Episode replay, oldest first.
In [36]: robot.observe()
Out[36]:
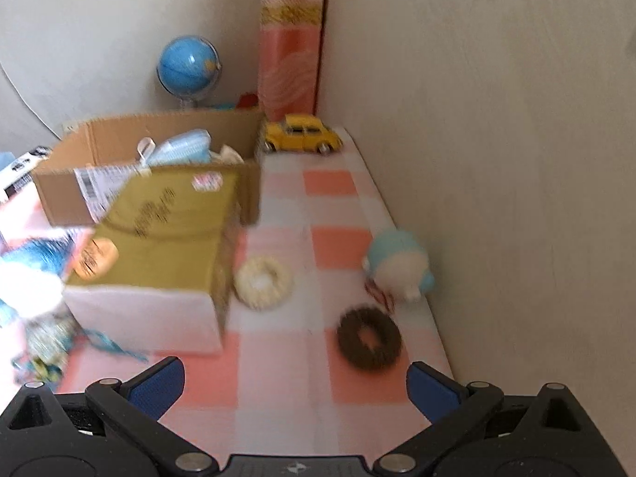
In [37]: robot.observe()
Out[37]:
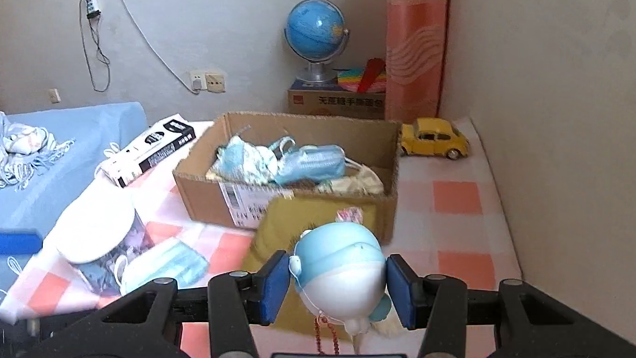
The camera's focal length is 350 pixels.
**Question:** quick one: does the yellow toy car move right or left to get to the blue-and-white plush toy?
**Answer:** left

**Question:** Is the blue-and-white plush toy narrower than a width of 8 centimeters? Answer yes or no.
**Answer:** yes

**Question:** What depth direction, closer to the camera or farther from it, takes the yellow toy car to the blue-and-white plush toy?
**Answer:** closer

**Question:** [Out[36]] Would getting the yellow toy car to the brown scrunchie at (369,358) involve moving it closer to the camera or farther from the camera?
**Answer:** closer

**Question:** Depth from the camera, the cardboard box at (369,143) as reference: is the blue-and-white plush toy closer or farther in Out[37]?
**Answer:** closer

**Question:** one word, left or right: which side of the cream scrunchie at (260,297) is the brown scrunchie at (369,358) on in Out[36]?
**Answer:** right

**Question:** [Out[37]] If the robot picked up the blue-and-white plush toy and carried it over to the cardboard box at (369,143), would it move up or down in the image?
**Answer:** up

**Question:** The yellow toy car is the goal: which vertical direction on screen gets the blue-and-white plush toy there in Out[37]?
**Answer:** up

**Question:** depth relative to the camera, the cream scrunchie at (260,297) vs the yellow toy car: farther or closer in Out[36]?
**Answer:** closer

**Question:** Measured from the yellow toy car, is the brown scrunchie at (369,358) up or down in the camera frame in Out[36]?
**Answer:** down

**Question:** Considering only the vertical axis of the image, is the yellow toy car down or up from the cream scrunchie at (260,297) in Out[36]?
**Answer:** up

